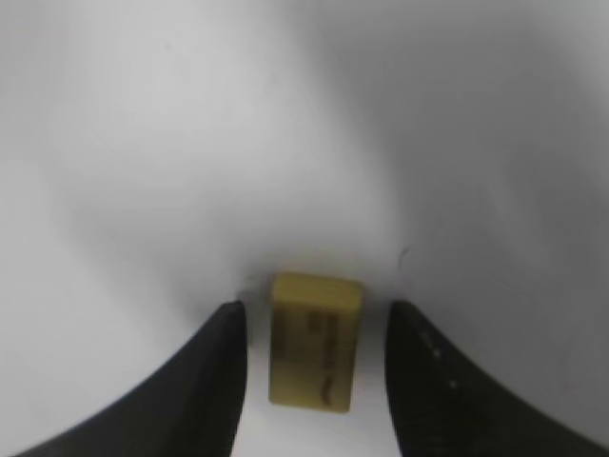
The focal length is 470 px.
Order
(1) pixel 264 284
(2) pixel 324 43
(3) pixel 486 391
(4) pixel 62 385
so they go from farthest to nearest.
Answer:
(4) pixel 62 385 → (1) pixel 264 284 → (2) pixel 324 43 → (3) pixel 486 391

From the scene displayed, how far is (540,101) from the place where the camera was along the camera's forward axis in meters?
0.098

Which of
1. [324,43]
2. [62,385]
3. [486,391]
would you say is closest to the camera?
[486,391]

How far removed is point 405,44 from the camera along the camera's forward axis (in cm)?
9.7

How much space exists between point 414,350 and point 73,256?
9.1 cm

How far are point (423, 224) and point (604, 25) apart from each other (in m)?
0.053

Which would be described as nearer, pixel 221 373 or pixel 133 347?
pixel 221 373

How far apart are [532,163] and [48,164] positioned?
11.4 centimetres

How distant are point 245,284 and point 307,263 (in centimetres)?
1.8

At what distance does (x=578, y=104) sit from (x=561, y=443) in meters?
0.067

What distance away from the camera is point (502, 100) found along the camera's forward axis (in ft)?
0.325

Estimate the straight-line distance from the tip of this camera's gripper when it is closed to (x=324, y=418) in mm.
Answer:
30

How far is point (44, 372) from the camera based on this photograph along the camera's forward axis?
143 mm

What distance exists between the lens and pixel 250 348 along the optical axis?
0.429 feet

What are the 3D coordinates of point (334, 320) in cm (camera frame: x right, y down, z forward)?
(0.7, 2.6, 11.2)

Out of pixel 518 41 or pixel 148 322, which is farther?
pixel 148 322

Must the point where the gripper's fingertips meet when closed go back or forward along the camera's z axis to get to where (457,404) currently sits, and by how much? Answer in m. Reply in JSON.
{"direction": "back", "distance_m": 0.045}

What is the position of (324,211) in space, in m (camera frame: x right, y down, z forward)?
(0.005, 0.000, 0.113)

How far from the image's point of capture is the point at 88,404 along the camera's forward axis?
146 mm

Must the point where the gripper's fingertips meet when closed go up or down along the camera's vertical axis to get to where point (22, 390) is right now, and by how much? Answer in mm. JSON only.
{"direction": "down", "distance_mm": 21}

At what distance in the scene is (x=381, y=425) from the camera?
13.5 cm

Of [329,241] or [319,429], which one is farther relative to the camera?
[319,429]

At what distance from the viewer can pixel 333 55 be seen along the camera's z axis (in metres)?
0.100

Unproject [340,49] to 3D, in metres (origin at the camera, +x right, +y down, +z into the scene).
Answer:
(0.008, -0.034, 0.099)

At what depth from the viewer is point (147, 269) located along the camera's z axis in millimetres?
125

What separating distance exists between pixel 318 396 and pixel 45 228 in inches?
3.30

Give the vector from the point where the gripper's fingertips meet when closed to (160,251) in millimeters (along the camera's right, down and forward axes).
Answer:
(-40, -25, 3)
